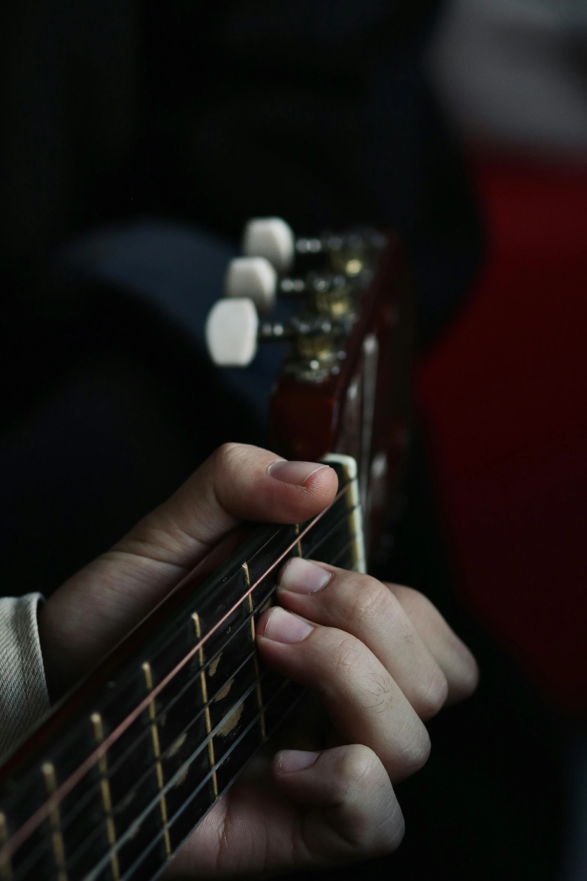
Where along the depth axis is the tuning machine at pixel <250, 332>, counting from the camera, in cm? 43.4
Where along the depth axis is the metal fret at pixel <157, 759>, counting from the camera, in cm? 31.3
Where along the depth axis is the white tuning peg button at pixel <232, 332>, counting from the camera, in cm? 43.6
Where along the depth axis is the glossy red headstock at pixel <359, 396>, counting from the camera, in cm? 43.1
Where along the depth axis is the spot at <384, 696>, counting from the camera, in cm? 35.7
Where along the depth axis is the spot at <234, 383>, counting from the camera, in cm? 48.5
